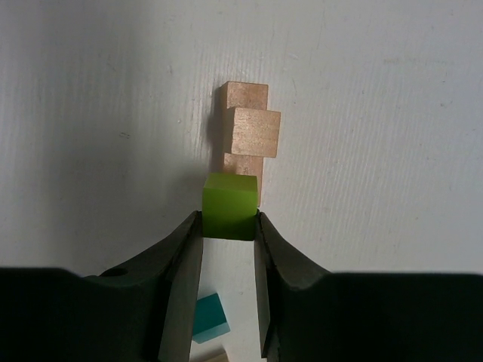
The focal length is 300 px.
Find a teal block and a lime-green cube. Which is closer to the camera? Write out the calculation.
Teal block: pixel (210, 324), depth ≈ 18.8 cm
Lime-green cube: pixel (230, 195), depth ≈ 13.2 cm
Comparison: 13.2 < 18.8
Answer: lime-green cube
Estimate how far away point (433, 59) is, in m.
0.224
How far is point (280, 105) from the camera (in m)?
0.202
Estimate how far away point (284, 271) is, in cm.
7.6
